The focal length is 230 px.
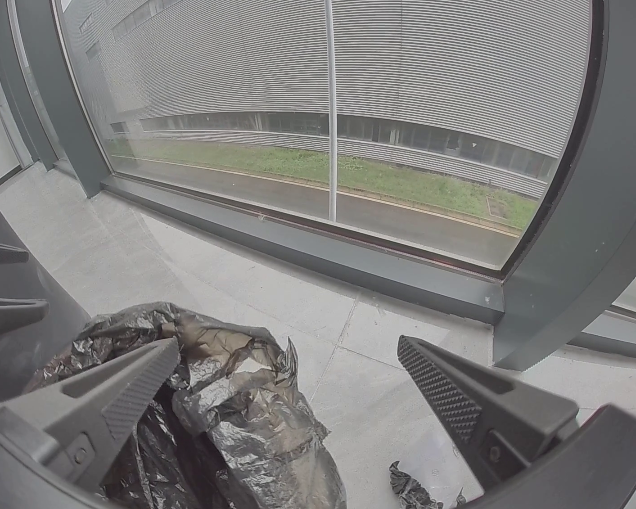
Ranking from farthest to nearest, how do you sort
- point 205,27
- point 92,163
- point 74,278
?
point 92,163 > point 74,278 > point 205,27

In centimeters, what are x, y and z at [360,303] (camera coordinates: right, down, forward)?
(7.4, 8.5, 41.1)

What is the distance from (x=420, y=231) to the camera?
1.357 feet

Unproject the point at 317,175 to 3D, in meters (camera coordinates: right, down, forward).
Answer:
(0.000, -0.145, 0.421)

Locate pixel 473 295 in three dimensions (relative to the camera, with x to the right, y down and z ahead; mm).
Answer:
(257, 71, 357)

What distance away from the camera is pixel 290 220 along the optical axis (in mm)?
488

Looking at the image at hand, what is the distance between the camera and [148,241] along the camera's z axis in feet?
1.726

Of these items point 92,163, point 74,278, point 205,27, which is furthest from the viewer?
point 92,163

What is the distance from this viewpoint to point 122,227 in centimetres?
56.9

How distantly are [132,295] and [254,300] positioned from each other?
28.4cm

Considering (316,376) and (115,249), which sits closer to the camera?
(316,376)

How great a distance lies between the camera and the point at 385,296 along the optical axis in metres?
0.416

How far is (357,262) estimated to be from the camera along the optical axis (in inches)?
16.36

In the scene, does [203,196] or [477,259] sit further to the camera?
[203,196]

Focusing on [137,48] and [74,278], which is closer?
[137,48]

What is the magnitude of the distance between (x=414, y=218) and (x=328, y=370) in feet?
0.950

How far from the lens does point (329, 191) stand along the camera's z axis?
0.431 metres

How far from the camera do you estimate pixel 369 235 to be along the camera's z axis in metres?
0.442

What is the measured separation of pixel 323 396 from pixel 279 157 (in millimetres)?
414

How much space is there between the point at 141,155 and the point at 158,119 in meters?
0.210

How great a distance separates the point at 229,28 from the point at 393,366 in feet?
2.000

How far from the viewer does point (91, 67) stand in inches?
15.52

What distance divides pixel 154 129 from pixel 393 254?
0.679 metres
